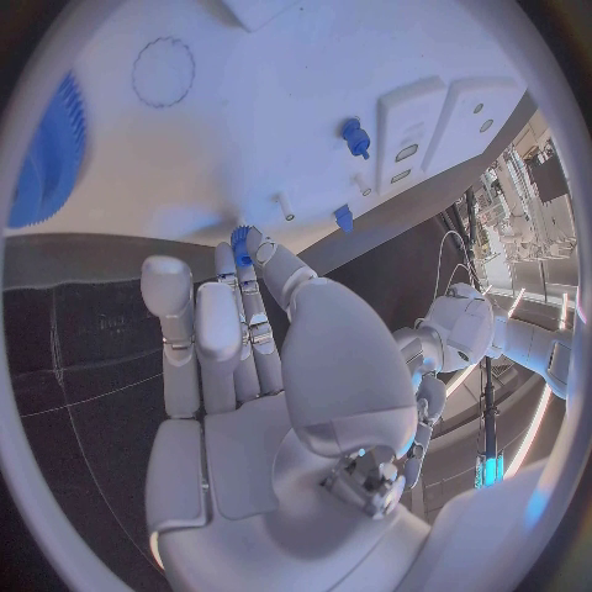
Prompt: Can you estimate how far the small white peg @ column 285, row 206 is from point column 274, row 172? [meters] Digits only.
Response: 0.027

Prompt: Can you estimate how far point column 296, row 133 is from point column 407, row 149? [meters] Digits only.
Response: 0.104

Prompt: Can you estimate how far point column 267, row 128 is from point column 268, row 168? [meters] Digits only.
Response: 0.027

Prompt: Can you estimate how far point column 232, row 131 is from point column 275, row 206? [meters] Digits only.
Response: 0.079

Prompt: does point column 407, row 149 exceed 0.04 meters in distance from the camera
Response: Yes

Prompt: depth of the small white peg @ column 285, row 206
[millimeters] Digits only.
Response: 125

